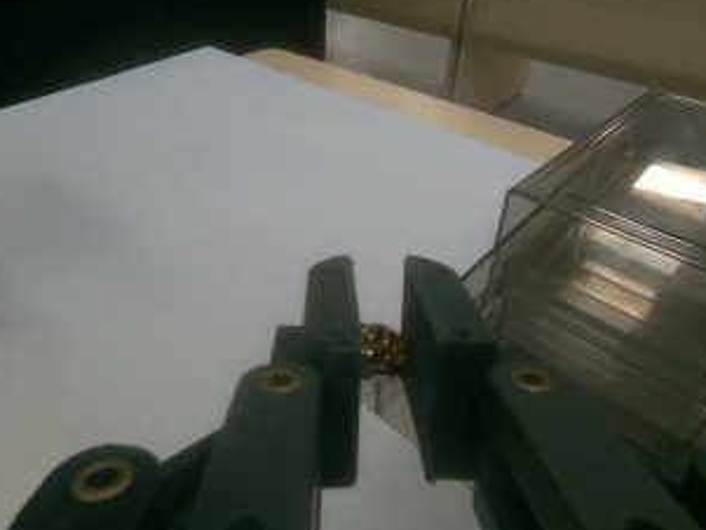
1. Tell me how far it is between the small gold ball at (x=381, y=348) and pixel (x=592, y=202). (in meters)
Roughly 0.103 m.
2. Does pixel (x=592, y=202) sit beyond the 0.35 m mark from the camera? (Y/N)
N
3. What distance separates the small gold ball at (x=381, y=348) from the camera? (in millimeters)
It's 97 mm away.
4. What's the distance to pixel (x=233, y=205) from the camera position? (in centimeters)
35.2 cm.
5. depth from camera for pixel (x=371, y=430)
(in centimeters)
22.1 cm from the camera.
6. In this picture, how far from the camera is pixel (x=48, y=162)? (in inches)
Somewhere near 15.4 in.
